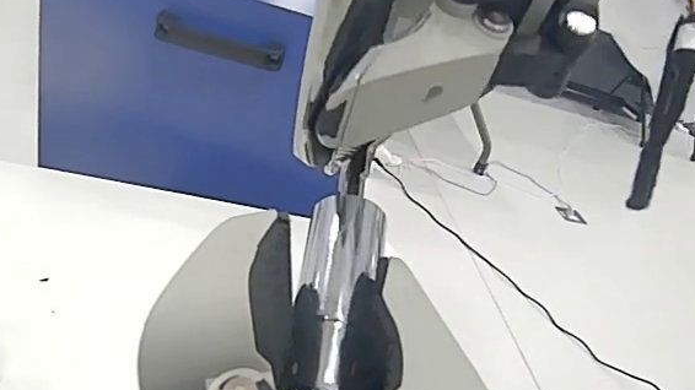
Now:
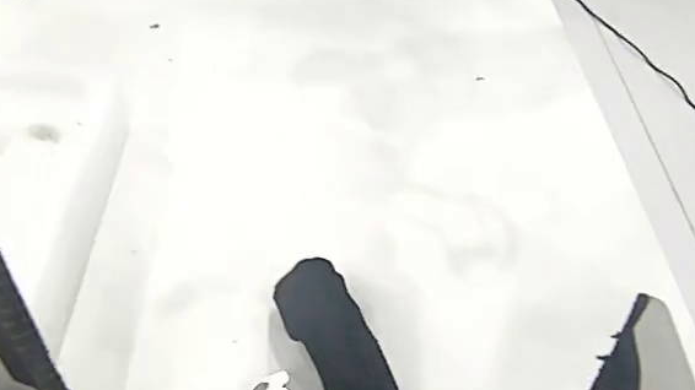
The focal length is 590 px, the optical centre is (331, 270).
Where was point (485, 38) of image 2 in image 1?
hidden
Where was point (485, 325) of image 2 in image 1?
out of view
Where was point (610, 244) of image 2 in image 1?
out of view
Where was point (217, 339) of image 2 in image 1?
out of view
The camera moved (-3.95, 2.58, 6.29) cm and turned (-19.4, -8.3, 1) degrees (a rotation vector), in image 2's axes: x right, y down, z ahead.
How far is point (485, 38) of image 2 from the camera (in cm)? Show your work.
In image 1: hidden, so can't triangulate
Depth by eye: about 50.6 cm
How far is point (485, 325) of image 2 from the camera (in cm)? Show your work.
In image 1: out of view, so can't triangulate
Depth by eye: about 32.8 cm
